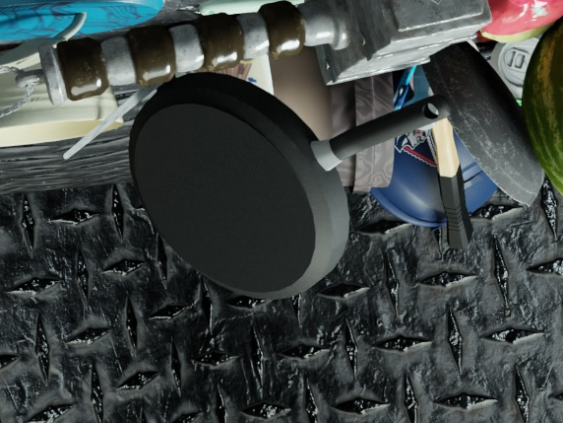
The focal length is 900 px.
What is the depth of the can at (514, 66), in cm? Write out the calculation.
Edges: (534, 36), (516, 100)
Real size ≈ 8.8 cm
Size in pixels = √((534 - 516)² + (100 - 36)²) = 66 px
Distance from the camera = focal length · real size / size in pixels = 900 · 8.8 / 66 = 120.0 cm
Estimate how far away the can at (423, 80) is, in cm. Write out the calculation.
Edges: (407, 84), (479, 50)
Real size ≈ 10.0 cm
Size in pixels = √((479 - 407)² + (84 - 50)²) = 80 px
Distance from the camera = focal length · real size / size in pixels = 900 · 10.0 / 80 = 112.5 cm
